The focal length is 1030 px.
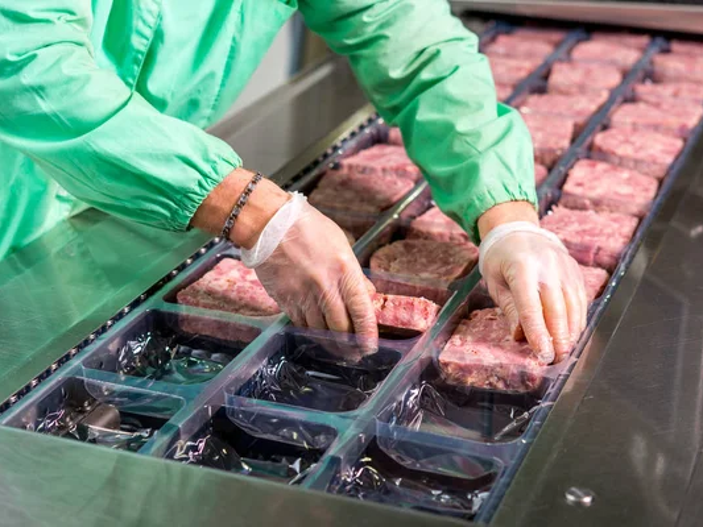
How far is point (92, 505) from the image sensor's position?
53.2 inches

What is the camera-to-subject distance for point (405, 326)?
6.01 feet

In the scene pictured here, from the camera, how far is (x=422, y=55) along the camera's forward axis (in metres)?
2.22

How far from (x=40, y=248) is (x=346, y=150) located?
2.81 feet

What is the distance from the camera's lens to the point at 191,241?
2143 millimetres

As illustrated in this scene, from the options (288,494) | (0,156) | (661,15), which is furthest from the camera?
(661,15)

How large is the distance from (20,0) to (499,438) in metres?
1.03

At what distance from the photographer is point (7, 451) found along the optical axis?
1462 mm

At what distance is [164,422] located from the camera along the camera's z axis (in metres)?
1.65

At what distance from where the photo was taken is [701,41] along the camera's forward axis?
10.9 feet

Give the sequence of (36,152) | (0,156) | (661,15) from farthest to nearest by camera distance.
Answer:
(661,15) → (0,156) → (36,152)

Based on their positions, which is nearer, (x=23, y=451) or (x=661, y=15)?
(x=23, y=451)

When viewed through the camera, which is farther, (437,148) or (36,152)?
(437,148)

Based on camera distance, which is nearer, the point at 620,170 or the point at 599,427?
the point at 599,427

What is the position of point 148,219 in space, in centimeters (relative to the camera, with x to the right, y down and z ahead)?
(-35, -8, 177)

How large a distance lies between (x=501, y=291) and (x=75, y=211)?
0.99m

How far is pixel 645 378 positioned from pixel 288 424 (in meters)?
0.56

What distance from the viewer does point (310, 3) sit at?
88.6 inches

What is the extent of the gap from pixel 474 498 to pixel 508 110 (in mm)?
1035

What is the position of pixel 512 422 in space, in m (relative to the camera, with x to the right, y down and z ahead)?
(0.26, 0.25, 1.64)

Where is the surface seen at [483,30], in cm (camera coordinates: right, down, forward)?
(45, -80, 352)

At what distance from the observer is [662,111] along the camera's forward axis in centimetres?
279

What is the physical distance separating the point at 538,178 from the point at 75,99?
1208 mm
